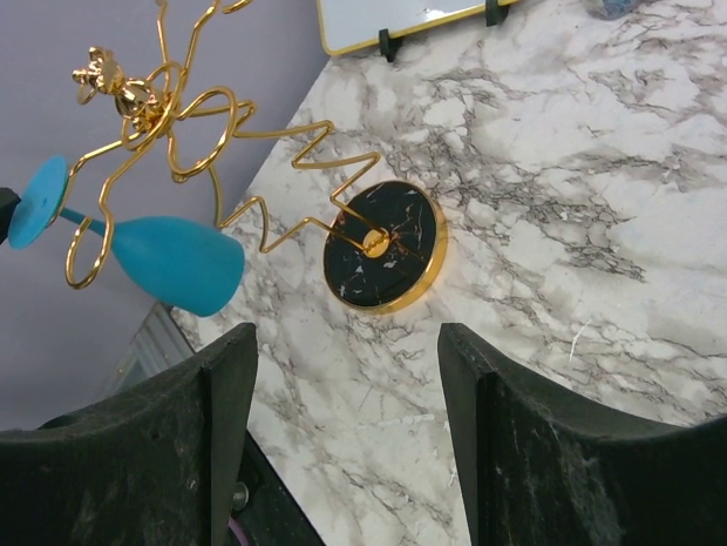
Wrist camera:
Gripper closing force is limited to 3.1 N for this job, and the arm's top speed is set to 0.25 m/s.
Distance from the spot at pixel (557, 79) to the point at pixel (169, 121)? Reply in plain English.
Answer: In the real scene, the point at pixel (169, 121) and the spot at pixel (557, 79) are separated by 382 mm, point to point.
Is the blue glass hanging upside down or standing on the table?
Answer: The blue glass is hanging from the gold wire holder with its bowl lower than its foot.
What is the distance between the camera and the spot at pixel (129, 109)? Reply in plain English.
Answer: Measured from the camera, the spot at pixel (129, 109) is 297 mm away.
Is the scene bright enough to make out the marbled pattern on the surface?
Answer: Yes, it's clearly lit
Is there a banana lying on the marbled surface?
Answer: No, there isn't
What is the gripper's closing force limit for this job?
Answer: 3.1 N
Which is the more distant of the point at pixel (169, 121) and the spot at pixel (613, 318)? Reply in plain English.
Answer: As for the point at pixel (169, 121) and the spot at pixel (613, 318), the farther away is the spot at pixel (613, 318).
